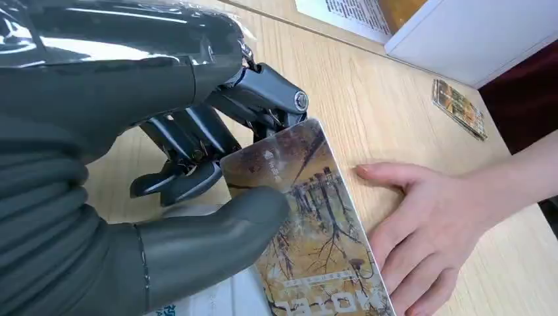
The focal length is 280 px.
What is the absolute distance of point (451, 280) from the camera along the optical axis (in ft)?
0.708

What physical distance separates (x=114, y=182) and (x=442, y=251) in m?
0.236

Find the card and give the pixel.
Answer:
[316, 230]

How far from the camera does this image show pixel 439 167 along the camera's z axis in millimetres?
307

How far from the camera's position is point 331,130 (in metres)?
0.257

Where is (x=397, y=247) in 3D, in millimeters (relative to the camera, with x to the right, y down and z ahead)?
(88, 68, 216)

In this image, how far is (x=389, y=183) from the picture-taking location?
9.82 inches

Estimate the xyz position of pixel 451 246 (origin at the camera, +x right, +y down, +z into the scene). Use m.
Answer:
(0.134, 0.069, 0.222)

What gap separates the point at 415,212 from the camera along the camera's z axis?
223mm

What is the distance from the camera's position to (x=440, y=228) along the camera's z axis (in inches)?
8.82

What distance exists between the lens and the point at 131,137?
0.175 metres

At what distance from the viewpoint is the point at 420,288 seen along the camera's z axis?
8.06 inches
